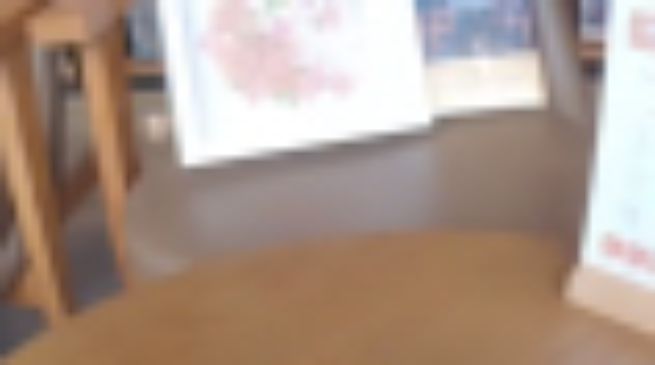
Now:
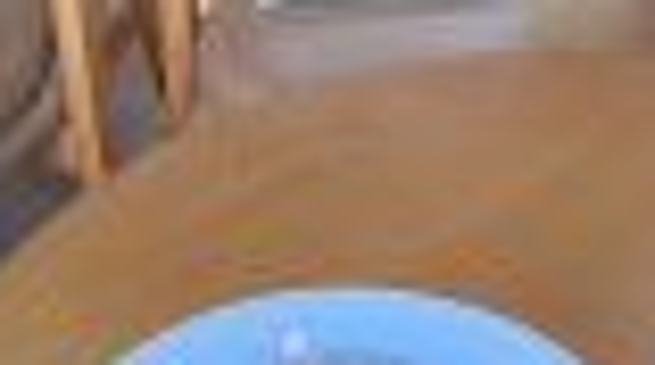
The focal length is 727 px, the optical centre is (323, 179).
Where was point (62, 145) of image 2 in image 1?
[27, 285]
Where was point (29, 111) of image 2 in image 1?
out of view
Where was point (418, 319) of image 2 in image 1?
out of view
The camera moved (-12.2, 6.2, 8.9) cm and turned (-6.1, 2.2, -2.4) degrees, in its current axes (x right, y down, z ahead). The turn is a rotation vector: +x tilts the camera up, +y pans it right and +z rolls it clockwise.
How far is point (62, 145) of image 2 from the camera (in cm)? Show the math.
In image 1: (27, 285)
Lens distortion: too large to triangulate
Estimated depth ~ 74.1 cm
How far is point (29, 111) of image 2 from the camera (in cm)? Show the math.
In image 1: out of view, so can't triangulate
Estimated depth ~ 67.9 cm
